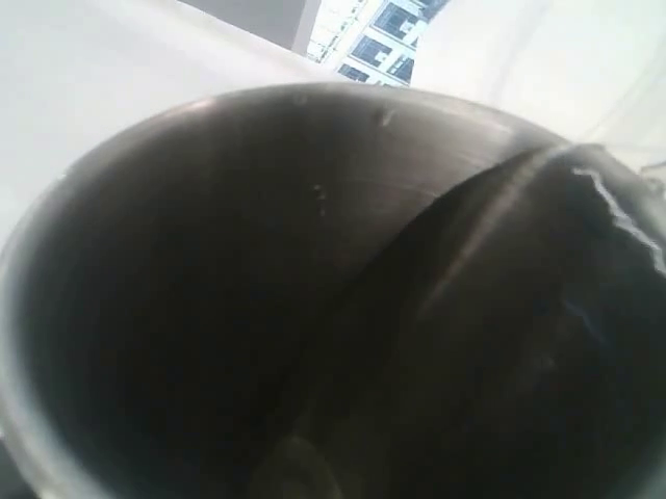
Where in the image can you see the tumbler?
(261, 261)

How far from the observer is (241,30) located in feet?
2.06

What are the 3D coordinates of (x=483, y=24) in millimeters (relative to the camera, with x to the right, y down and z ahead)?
(159, -211, 538)

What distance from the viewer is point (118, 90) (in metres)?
0.56

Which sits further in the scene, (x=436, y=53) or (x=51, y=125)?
(x=436, y=53)

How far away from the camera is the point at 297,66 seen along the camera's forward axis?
2.106 ft

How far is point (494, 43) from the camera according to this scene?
1.652 ft

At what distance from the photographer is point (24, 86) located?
1.724ft

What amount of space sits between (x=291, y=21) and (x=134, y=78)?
51.8cm

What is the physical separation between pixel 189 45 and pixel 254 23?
1.363 feet

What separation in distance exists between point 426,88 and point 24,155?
1.451ft

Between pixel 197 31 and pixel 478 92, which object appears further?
pixel 197 31

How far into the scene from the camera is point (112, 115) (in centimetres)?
55.0

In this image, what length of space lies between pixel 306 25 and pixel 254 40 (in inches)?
16.53

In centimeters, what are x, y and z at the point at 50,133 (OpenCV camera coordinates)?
(-28.4, -9.4, 52.4)

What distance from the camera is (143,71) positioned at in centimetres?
57.3

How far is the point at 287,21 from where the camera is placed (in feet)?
3.29
